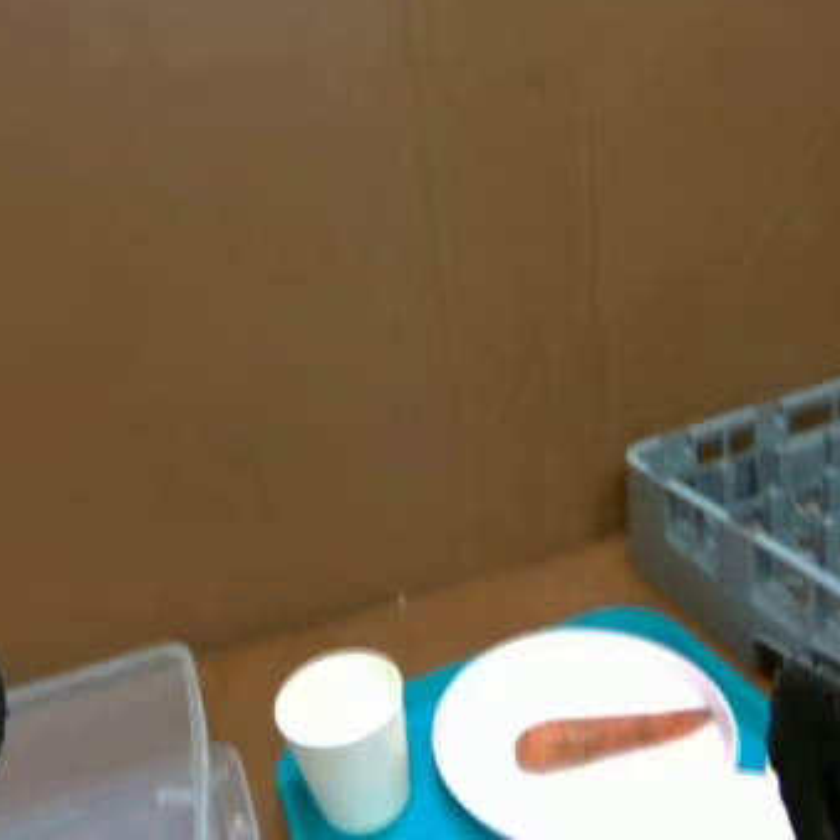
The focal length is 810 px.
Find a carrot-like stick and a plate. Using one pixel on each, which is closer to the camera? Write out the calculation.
Carrot-like stick: pixel (566, 742), depth ≈ 48.9 cm
Plate: pixel (561, 675), depth ≈ 57.1 cm
Compare the depths: 48.9 < 57.1
Closer: carrot-like stick
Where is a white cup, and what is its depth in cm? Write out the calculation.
Position in the image: (340, 700)
Edges: (288, 746), (404, 737)
Size in pixels = √((404 - 288)² + (746 - 737)²) = 116 px
Physical size ≈ 6.6 cm
Depth = focal length × physical size / size in pixels = 810 × 6.6 / 116 = 46.1 cm
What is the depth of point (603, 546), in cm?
73.0
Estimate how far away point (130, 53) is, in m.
0.534
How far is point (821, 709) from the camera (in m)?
0.085
